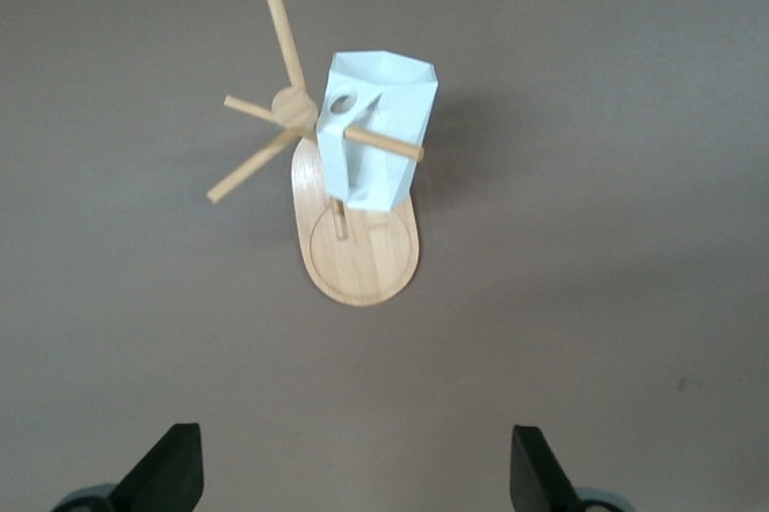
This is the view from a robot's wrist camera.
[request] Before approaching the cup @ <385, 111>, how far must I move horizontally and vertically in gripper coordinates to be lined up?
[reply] right 0.008 m / up 0.145 m
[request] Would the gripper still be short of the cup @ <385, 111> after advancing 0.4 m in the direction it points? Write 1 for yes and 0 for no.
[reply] 0
